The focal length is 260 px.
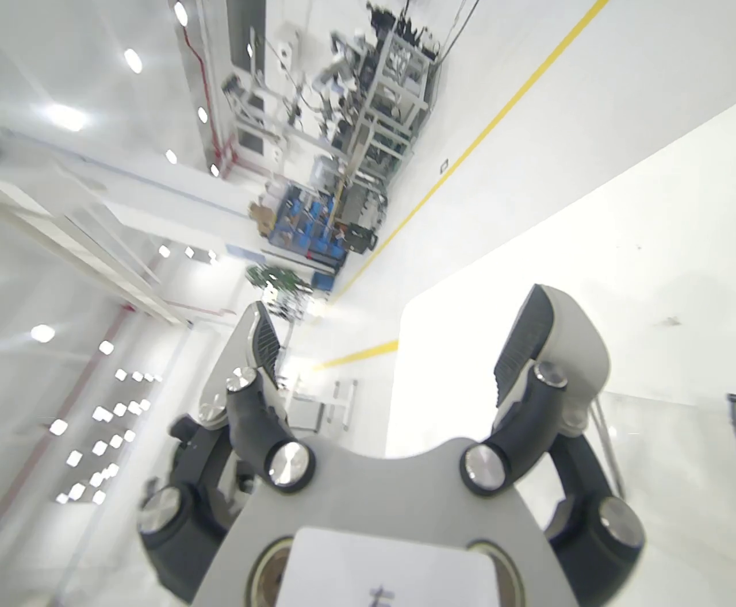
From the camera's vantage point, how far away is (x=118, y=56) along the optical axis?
4.18 metres

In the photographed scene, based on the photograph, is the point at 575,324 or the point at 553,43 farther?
the point at 553,43

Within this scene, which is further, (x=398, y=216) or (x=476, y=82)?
(x=398, y=216)

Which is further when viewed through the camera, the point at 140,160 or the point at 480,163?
the point at 140,160

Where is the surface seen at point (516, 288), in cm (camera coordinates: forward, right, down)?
(38.8, 19.1, 0.7)

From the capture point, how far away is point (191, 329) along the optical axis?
257.83 inches

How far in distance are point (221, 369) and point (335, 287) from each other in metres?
5.63

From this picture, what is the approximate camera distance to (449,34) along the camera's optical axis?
3.61 metres

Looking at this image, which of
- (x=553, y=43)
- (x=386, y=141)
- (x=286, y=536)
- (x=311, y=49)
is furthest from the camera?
(x=311, y=49)

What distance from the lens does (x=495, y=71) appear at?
2.11 meters

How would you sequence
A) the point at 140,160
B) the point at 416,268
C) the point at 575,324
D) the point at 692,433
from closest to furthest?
1. the point at 575,324
2. the point at 692,433
3. the point at 416,268
4. the point at 140,160

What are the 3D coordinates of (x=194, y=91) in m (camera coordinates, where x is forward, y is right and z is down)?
(5.831, -4.463, -4.378)

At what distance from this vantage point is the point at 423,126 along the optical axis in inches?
138.75

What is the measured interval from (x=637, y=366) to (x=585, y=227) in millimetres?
170

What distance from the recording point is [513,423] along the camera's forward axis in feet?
0.22

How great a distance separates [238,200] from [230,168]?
8.188 ft

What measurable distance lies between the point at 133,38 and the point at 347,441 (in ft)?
23.40

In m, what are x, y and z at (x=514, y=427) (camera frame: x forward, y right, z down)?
(0.066, 0.032, 0.037)

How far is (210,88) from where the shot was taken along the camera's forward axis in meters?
5.92

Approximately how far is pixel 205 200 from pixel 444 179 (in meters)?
4.80

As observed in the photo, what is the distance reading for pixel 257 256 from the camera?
5379mm

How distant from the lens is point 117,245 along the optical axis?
5.20 m

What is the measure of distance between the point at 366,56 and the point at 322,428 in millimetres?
4847
